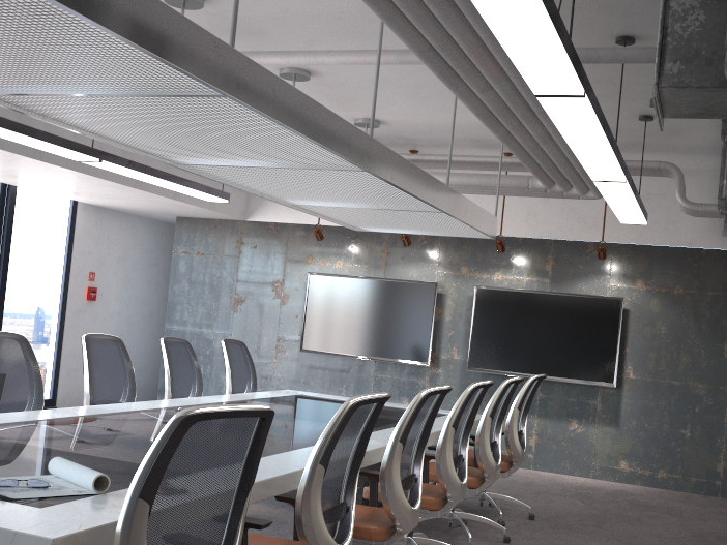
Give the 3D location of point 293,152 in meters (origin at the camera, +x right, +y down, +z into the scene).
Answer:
(-0.38, -0.65, 5.01)

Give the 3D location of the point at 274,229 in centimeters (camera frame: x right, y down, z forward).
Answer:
(-108, -53, 1129)

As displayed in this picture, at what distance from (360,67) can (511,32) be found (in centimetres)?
402

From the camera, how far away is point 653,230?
971 centimetres

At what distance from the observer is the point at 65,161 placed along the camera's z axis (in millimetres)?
8285

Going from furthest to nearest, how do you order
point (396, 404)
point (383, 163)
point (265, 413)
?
point (396, 404), point (383, 163), point (265, 413)

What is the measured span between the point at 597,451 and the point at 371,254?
339 centimetres

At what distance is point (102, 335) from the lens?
6.62m

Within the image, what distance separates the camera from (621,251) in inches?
386

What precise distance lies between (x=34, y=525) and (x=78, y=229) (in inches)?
360

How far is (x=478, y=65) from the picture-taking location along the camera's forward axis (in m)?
4.72

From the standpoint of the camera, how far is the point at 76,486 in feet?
10.8

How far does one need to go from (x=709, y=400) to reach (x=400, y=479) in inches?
238

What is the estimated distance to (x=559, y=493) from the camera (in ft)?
28.1

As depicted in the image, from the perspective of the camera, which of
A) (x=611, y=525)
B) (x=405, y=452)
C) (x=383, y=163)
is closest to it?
(x=405, y=452)

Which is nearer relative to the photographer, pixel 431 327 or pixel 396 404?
pixel 396 404

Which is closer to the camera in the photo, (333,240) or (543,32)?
(543,32)

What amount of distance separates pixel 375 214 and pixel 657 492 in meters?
4.29

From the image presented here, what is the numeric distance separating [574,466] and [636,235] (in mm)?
2572

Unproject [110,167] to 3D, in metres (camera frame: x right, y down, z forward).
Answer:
(-1.99, -0.83, 7.26)

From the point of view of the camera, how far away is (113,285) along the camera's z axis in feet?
39.7

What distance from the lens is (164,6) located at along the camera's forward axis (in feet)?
10.7

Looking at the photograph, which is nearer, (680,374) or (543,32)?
(543,32)
